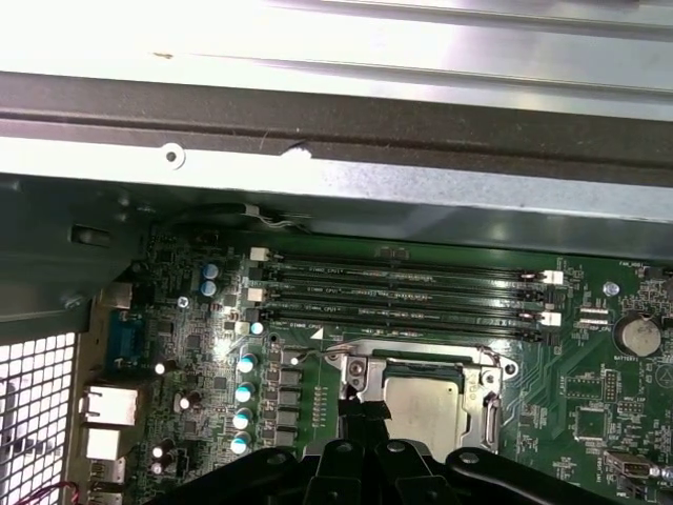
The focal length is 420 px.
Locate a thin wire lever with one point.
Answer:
(327, 352)

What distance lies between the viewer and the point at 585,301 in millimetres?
221

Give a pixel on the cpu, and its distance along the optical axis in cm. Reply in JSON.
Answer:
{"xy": [423, 408], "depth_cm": 21.1}

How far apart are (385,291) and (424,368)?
0.045 metres

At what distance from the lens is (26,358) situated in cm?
15.7

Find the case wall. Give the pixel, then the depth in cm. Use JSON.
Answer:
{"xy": [337, 115], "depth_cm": 7.4}

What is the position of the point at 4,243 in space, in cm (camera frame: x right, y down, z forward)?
(-8.9, -0.4, 11.1)

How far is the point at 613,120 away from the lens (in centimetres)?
7.4

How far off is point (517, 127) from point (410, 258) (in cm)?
15.0

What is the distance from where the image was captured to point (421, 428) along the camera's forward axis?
210 millimetres

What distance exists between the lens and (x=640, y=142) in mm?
74

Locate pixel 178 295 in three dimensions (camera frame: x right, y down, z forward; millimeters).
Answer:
(-85, 20, 223)

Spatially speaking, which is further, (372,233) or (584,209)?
(372,233)

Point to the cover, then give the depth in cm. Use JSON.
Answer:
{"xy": [362, 369], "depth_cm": 21.5}

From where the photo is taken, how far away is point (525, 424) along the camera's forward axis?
0.218m

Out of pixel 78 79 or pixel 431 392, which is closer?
pixel 78 79

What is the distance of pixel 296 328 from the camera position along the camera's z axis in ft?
0.726

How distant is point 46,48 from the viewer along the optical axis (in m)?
0.251

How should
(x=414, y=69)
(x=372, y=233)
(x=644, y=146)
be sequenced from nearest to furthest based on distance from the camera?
(x=644, y=146) → (x=372, y=233) → (x=414, y=69)

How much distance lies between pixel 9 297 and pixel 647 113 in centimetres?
32.7

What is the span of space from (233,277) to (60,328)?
0.081m
